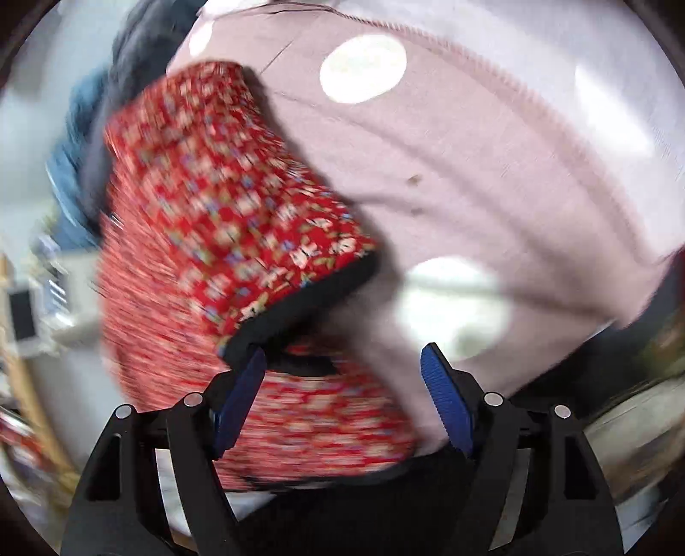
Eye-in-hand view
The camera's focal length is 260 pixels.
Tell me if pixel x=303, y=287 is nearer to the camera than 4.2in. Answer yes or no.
No

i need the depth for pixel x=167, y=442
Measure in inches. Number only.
2.3

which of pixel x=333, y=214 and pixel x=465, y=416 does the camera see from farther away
pixel x=333, y=214

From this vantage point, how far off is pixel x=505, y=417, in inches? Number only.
2.4

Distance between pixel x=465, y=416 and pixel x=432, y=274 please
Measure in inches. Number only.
4.6

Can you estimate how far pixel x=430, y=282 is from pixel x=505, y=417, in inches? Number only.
4.8

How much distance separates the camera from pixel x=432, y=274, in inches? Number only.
6.8

